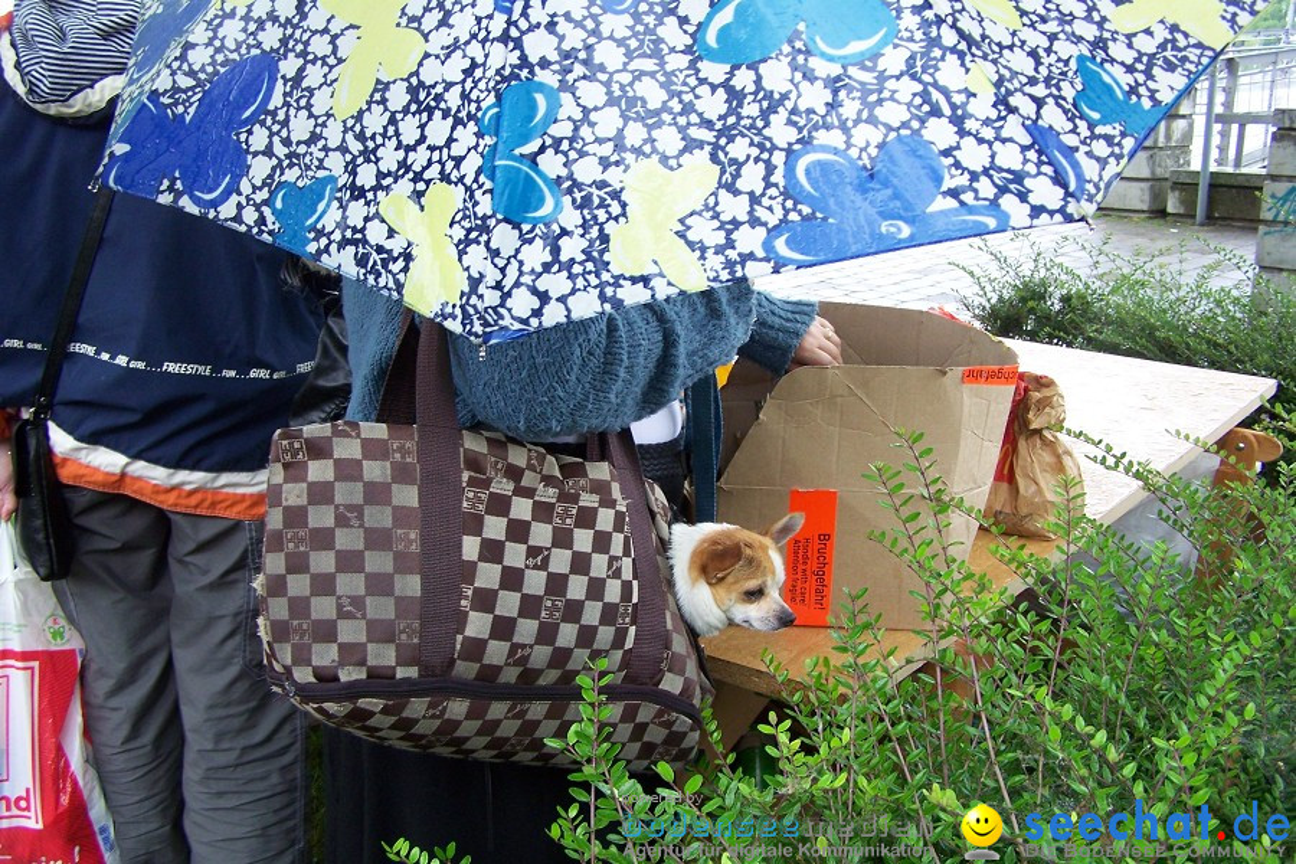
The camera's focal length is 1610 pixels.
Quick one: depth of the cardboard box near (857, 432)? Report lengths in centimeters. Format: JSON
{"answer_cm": 183.3}
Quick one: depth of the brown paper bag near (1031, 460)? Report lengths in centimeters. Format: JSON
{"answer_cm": 203.3}
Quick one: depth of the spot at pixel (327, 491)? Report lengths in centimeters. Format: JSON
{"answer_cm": 161.4}
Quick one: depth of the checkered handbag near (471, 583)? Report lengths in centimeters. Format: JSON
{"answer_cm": 162.8}
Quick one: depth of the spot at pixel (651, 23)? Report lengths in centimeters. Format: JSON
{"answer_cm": 139.3}
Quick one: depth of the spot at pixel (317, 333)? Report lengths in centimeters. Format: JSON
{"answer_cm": 217.0}
